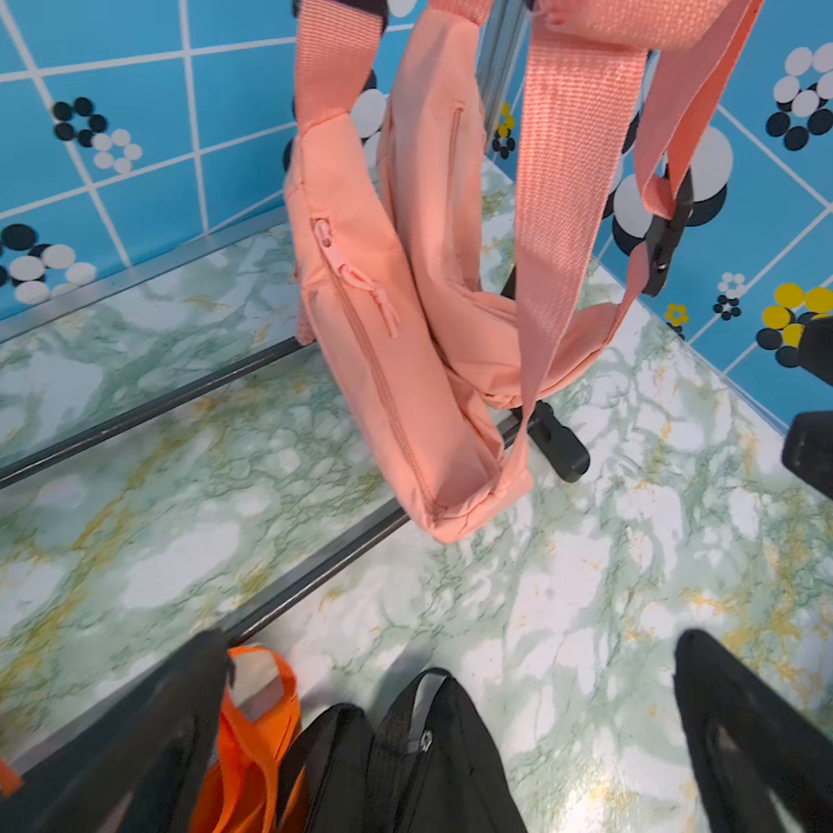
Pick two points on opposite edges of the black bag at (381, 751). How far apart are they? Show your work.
Physical span ≈ 14.2 cm
Opposite edges: (288, 751), (498, 751)
Span in pixels = 498 − 288 = 210 px
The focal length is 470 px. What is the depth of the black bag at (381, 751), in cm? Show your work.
Distance from the camera = focal length × physical span / span in pixels = 470 × 14.2 / 210 = 31.8 cm
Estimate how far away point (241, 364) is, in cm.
43.0
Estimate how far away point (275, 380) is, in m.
0.444
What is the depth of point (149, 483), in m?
0.377
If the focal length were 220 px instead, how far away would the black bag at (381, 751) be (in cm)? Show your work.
Distance from the camera = focal length × physical span / span in pixels = 220 × 14.2 / 210 = 14.9 cm
